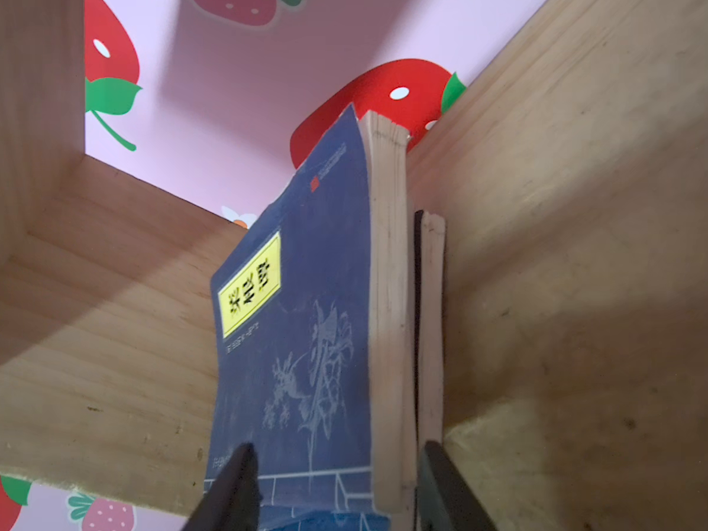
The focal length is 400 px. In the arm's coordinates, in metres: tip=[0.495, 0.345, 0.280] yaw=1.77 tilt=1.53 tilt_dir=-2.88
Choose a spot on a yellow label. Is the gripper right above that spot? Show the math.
Yellow label: at (256, 281)
Where the gripper would land: (382, 484)
Error right in the picture: about -0.048 m
Error up in the picture: about 0.112 m
Picture right, in the arm's axes = (cos(yaw), sin(yaw)) = (cos(1.77), sin(1.77)) = (-0.198, 0.980)
Picture up, in the arm's axes = (-sin(yaw), cos(yaw)) = (-0.980, -0.198)
Move = error right * picture right + error up * picture up = -0.048 * (-0.198, 0.980) + 0.112 * (-0.980, -0.198) = (-0.100, -0.069) m
New position = tip + move = (0.495, 0.345) + (-0.100, -0.069) = (0.395, 0.276) m
Distance to move = sqrt((-0.100)^2 + (-0.069)^2) = 0.121 m
Lined up (within 0.02 m)? 0.121 >= 0.02, so no
